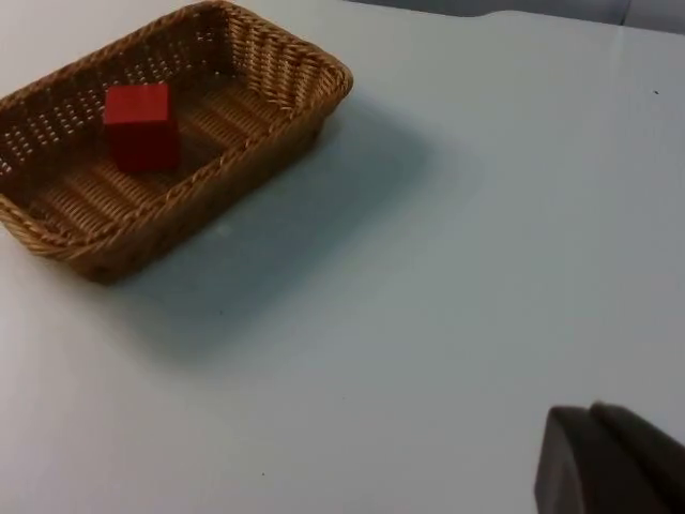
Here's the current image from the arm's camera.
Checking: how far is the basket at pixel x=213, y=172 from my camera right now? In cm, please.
Looks like 48.3 cm.
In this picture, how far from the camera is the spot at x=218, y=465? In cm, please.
40.1 cm, roughly.
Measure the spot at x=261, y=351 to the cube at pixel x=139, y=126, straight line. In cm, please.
Looks like 21.4 cm.
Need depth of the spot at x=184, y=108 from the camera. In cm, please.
About 62.0 cm.
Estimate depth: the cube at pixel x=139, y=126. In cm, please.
Maybe 52.4 cm.
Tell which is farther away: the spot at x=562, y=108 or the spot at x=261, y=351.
That would be the spot at x=562, y=108.
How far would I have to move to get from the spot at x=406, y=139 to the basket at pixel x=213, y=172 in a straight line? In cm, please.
20.3 cm or so.
